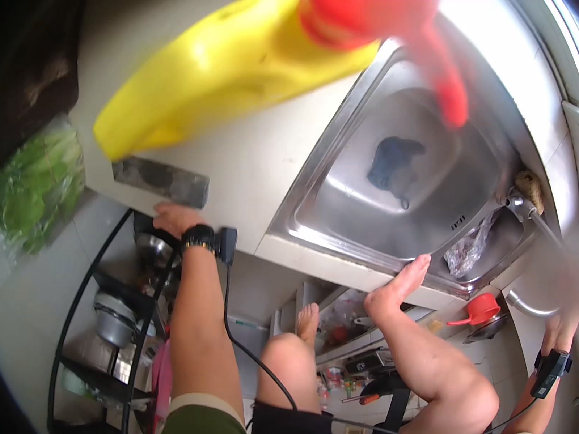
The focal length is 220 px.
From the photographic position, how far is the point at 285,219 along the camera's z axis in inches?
16.10

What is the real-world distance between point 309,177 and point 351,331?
138.2 cm

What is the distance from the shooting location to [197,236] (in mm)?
359

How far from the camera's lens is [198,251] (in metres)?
0.341

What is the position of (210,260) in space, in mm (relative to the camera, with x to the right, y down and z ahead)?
(-135, 72, 356)

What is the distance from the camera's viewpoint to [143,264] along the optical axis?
1150 mm

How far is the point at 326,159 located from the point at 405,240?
0.315 metres

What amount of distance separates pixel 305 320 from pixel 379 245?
41.4 cm

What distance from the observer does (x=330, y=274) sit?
49.4 centimetres

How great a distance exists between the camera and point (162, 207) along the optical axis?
0.375m

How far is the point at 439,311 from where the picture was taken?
62.3 centimetres

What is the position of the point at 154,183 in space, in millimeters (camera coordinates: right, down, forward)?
(-239, -60, 337)

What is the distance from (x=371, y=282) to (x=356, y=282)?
0.129ft

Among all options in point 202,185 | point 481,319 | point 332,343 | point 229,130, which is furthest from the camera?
point 332,343

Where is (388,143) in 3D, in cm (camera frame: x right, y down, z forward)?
(24.2, -18.5, 49.1)

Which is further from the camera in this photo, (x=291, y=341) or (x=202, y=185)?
(x=291, y=341)

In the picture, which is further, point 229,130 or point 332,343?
point 332,343

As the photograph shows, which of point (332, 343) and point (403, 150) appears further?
point (332, 343)

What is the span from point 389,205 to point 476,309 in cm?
52.7

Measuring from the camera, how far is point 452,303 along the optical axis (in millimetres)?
578

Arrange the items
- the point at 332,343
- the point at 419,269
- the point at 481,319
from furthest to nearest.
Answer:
the point at 332,343, the point at 481,319, the point at 419,269

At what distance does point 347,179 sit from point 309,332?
1.695 ft

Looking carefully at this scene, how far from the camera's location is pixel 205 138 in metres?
0.295
